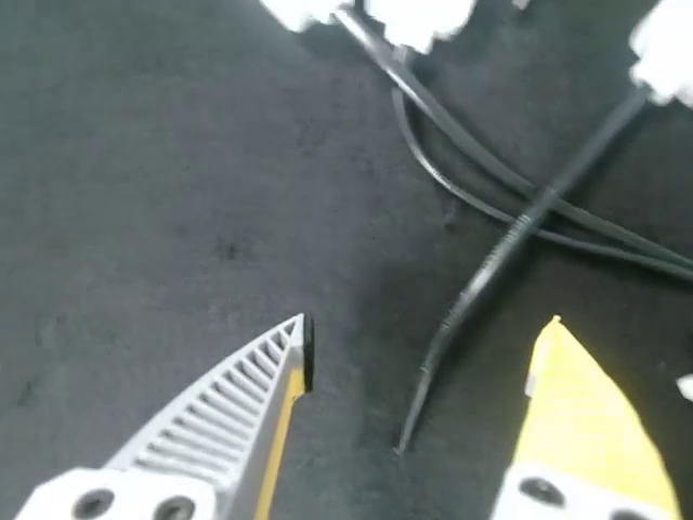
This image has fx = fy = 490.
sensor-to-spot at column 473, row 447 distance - 14.7cm
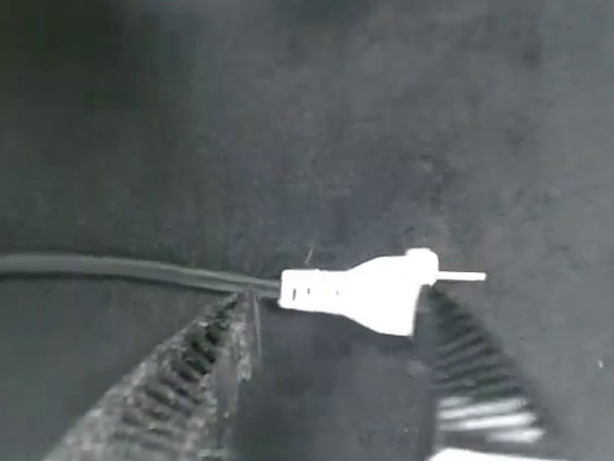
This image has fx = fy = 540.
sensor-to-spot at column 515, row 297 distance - 15.5cm
